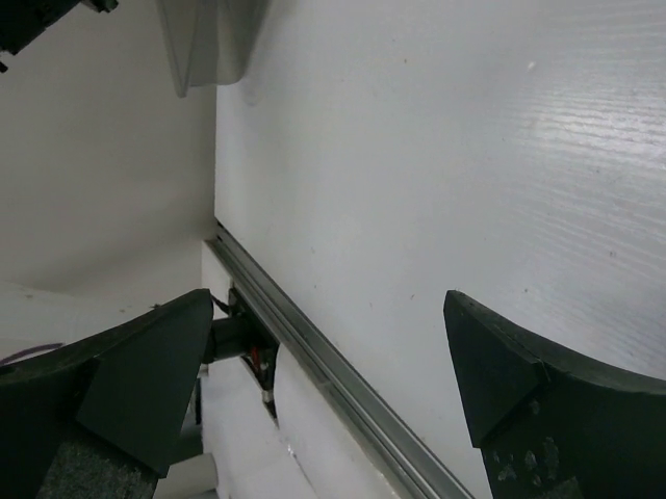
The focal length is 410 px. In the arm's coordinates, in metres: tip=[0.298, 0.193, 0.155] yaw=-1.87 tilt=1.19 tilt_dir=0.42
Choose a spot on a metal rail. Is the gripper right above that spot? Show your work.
Metal rail: pixel (333, 364)
Where the gripper would land: (552, 269)
Offset right in the picture: about -0.243 m
Offset up in the picture: about -0.137 m
Picture right, in the arm's axes = (cos(yaw), sin(yaw)) = (cos(-1.87), sin(-1.87)) = (-0.295, -0.956)
Picture up, in the arm's axes = (-sin(yaw), cos(yaw)) = (0.956, -0.295)
Move = offset right * picture right + offset up * picture up = -0.243 * (-0.295, -0.956) + (-0.137) * (0.956, -0.295) = (-0.059, 0.273) m
Target = tip + move = (0.298, 0.193) + (-0.059, 0.273) = (0.239, 0.466) m
Distance to move = sqrt((-0.059)^2 + 0.273^2) = 0.279 m
Lined up (within 0.02 m)? 0.279 >= 0.02, so no
